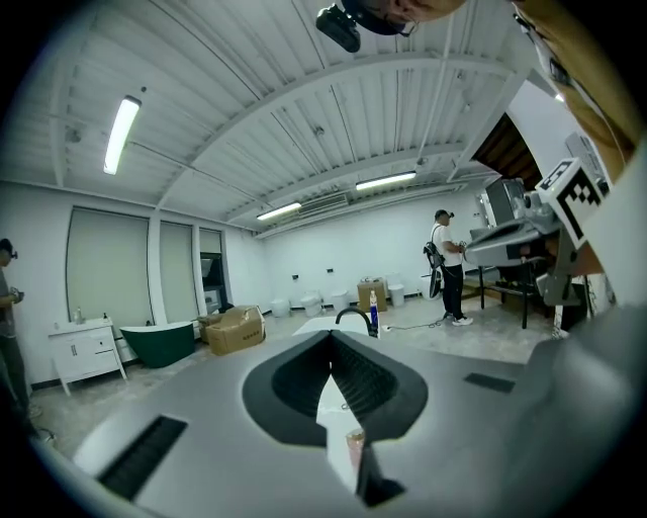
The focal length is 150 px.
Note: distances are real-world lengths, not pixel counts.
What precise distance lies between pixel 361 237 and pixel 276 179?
8.387ft

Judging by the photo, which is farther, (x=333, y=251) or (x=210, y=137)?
(x=333, y=251)

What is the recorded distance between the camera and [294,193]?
9.579 ft

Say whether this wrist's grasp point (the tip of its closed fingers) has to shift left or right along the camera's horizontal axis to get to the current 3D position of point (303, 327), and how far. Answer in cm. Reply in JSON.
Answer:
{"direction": "left", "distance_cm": 23.4}

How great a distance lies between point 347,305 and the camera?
12.225 ft

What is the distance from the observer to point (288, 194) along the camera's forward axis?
2912mm

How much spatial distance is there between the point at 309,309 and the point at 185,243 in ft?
11.01

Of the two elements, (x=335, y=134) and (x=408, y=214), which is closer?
(x=335, y=134)

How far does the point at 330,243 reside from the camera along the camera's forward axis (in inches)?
170.32

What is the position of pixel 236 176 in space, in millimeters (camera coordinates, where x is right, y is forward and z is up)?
(-1567, 2241, 1418)

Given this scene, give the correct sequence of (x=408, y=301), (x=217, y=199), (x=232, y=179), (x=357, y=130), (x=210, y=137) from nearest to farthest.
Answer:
(x=210, y=137) < (x=357, y=130) < (x=232, y=179) < (x=217, y=199) < (x=408, y=301)

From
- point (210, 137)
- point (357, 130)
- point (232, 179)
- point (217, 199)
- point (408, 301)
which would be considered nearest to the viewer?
point (210, 137)

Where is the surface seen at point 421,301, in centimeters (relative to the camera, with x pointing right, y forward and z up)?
(221.3, 315.6, -103.0)

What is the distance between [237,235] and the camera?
4.05 m

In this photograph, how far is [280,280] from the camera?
187.31 inches

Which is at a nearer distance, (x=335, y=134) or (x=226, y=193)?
(x=335, y=134)

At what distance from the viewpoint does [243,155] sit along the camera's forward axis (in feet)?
6.00

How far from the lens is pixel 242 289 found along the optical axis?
388.0cm

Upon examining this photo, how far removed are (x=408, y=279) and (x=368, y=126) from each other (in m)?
3.49

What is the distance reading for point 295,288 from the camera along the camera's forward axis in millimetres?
4611

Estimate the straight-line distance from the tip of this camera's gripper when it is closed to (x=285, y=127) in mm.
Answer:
2314

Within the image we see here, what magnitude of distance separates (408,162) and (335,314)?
3772mm

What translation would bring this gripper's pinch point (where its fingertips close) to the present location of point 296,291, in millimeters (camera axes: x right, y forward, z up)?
(-920, 4487, -997)

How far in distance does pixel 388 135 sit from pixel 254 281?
477.6cm

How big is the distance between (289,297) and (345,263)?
2071 millimetres

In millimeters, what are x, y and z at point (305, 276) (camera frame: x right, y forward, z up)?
(-613, 4522, -564)

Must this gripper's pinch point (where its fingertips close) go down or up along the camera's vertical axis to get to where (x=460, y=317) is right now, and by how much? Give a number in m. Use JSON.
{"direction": "down", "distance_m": 0.828}
